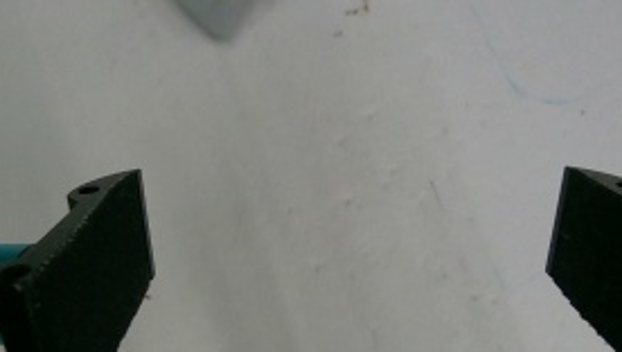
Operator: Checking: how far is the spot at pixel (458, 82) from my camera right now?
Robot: Approximately 24.3 cm
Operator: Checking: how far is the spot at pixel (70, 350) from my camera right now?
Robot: Approximately 7.2 cm
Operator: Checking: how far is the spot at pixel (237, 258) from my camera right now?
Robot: Approximately 21.1 cm
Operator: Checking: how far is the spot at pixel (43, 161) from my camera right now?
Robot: Approximately 20.0 cm
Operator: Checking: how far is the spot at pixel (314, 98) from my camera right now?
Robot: Approximately 22.8 cm
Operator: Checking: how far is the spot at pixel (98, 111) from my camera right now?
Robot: Approximately 20.8 cm
